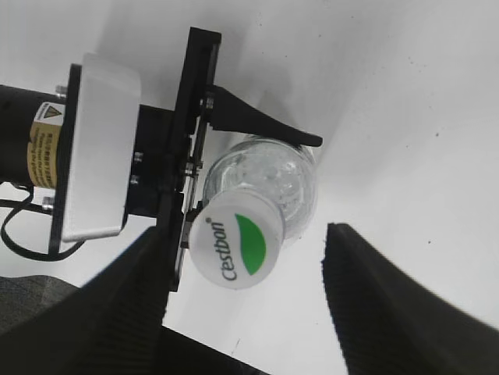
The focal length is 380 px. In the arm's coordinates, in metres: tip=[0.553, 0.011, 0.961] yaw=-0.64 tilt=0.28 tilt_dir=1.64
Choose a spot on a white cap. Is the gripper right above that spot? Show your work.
White cap: at (236, 236)
Spot straight below the gripper: (250, 247)
Gap right in the picture ≈ -0.005 m
Gap up in the picture ≈ 0.003 m
Picture right, in the arm's axes = (cos(yaw), sin(yaw)) = (cos(-0.64), sin(-0.64)) = (0.802, -0.597)
Picture up, in the arm's axes = (-sin(yaw), cos(yaw)) = (0.597, 0.802)
Move = gap right × picture right + gap up × picture up = -0.005 × (0.802, -0.597) + 0.003 × (0.597, 0.802) = (-0.002, 0.005) m
New position = tip + move = (0.553, 0.011) + (-0.002, 0.005) = (0.551, 0.016) m
Length of the move = √((-0.002)² + 0.005²) = 0.005 m
Lined up (within 0.02 m)? 0.005 < 0.02, so yes
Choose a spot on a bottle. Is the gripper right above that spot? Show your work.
Bottle: at (267, 210)
Spot straight below the gripper: (250, 247)
Gap right in the picture ≈ 0.005 m
Gap up in the picture ≈ 0.010 m
Picture right, in the arm's axes = (cos(yaw), sin(yaw)) = (cos(-0.64), sin(-0.64)) = (0.802, -0.597)
Picture up, in the arm's axes = (-sin(yaw), cos(yaw)) = (0.597, 0.802)
Move = gap right × picture right + gap up × picture up = 0.005 × (0.802, -0.597) + 0.010 × (0.597, 0.802) = (0.010, 0.005) m
New position = tip + move = (0.553, 0.011) + (0.010, 0.005) = (0.563, 0.016) m
Length of the move = √(0.010² + 0.005²) = 0.011 m
Lined up (within 0.02 m)? 0.011 < 0.02, so yes
